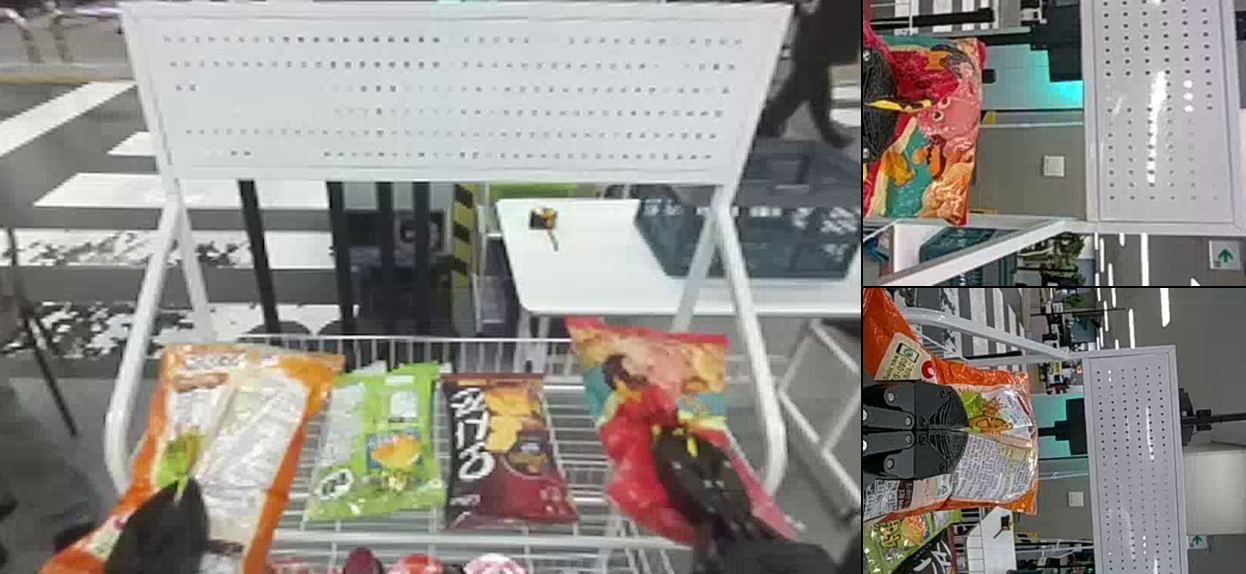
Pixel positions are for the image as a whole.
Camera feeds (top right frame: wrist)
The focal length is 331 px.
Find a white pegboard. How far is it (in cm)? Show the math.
Position in the image: (1170, 149)
Endpoints: (1094, 78), (1238, 73)
Span in pixels = sqrt((1238 - 1094)^2 + (78 - 73)^2) = 144 px
Physical span ≈ 18.0 cm
Depth = focal length * physical span / span in pixels = 331 * 18.0 / 144 = 41.4 cm
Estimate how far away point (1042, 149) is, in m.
2.00
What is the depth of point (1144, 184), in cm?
42.1
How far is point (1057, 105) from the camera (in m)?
2.05
